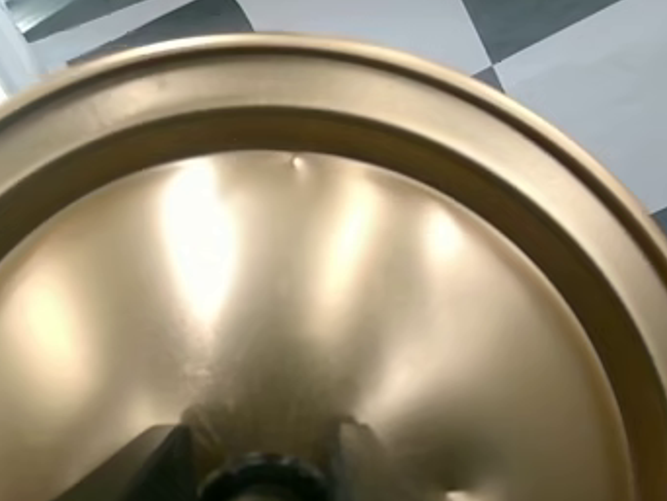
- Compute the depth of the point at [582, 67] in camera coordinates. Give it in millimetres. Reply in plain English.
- Around 580 millimetres.
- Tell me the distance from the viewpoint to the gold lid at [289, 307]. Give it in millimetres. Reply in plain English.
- I'd say 143 millimetres.
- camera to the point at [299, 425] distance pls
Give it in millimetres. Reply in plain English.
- Depth: 138 millimetres.
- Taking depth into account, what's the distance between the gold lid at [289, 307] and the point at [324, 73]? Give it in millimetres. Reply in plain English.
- About 45 millimetres, straight-line.
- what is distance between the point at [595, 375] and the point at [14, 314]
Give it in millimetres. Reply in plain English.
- Close to 112 millimetres.
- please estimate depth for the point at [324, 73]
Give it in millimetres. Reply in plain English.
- It's 144 millimetres away.
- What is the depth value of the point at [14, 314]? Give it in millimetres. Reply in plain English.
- Depth: 146 millimetres.
